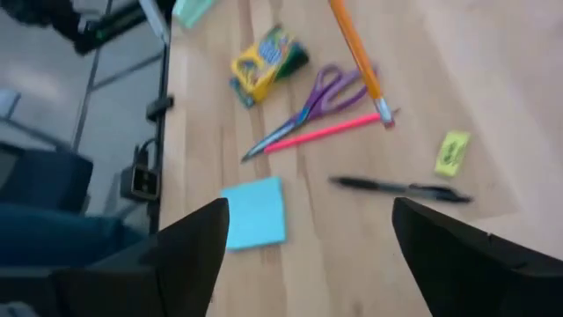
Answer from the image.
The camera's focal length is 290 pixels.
Say the robot moves its gripper 10 centimetres forward in the direction it's pointing. Would the fingertips end up short of where they'd be level with the red pen located at column 325, row 132?
1) No 2) Yes
=> 2
to avoid bumping into the purple-handled scissors, should the gripper go left or right?
1) left 2) right
=> 1
Does the gripper lie to the left of the red pen located at column 325, row 132?
1) Yes 2) No
=> 1
is the black pen located at column 399, row 188 too far away for the fingertips if they can only reach 40 centimetres?
1) No 2) Yes
=> 1
Tell me whether the black pen located at column 399, row 188 needs to go down or up in the image to reach the red pen located at column 325, row 132.
1) up 2) down
=> 1
